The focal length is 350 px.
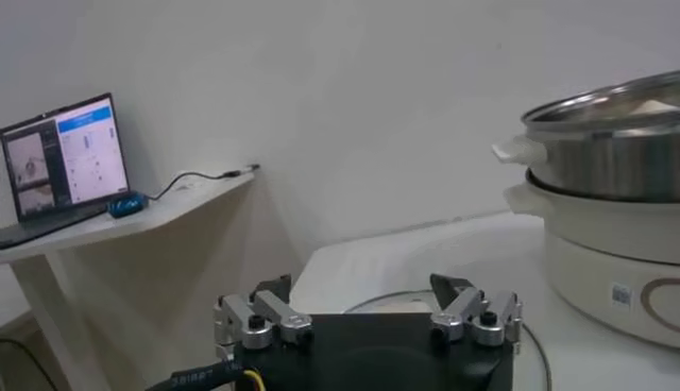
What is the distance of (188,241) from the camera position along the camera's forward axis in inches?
34.92

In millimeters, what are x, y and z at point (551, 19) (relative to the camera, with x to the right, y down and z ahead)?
(378, -323, 625)

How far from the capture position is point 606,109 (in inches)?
18.14

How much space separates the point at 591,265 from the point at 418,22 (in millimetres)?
527

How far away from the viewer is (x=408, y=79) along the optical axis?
2.284 ft

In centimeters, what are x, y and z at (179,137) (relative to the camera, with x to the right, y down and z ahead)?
(-38.9, -14.4, 82.3)

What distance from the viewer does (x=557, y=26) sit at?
62.5 cm

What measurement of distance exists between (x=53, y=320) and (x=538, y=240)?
3.586 ft

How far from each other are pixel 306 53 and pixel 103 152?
1.751 ft

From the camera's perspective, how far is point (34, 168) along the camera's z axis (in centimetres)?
87.7

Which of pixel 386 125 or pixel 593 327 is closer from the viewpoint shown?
pixel 593 327

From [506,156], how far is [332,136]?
1.419 feet

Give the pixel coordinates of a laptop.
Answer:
(66,154)

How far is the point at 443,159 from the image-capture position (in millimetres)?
722

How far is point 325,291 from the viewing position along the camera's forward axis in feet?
1.938

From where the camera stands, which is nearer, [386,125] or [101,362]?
[386,125]

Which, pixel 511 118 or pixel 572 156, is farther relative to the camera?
pixel 511 118

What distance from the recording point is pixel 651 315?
1.006 ft
